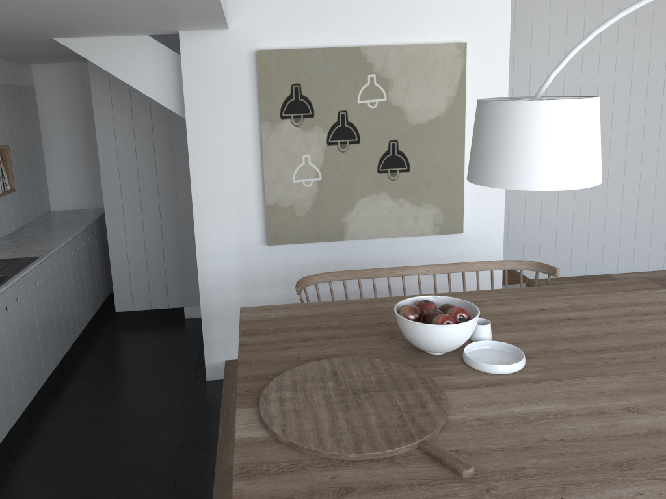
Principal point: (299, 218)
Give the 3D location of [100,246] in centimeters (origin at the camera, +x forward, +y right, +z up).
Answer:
(526, -182, -26)

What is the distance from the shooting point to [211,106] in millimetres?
3566

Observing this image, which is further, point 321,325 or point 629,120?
point 629,120

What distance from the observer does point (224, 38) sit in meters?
3.49

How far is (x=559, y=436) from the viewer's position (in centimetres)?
162

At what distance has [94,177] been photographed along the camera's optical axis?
221 inches

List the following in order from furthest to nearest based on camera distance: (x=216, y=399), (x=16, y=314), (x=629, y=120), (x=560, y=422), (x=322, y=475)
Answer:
(x=629, y=120), (x=216, y=399), (x=16, y=314), (x=560, y=422), (x=322, y=475)

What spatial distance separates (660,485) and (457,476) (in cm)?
48

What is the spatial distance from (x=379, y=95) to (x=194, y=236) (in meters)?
2.16

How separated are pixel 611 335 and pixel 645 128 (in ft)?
11.9

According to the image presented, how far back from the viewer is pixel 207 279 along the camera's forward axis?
3.78 meters

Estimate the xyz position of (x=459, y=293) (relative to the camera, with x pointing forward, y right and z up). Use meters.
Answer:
(2.81, 0.78, -0.37)

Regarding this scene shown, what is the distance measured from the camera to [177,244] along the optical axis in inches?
195

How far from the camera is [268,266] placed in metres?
3.80

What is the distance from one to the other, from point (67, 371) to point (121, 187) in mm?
1531

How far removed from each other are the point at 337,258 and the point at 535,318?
1578 mm

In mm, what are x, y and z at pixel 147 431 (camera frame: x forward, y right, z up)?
(3345, -880, -1238)

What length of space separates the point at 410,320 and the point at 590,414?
24.7 inches

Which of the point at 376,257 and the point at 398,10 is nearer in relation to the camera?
the point at 398,10

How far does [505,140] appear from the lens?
6.24 feet

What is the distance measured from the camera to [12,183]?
421 cm

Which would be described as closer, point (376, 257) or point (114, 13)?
point (114, 13)

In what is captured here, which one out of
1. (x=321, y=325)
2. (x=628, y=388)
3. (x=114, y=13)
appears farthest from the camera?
(x=114, y=13)
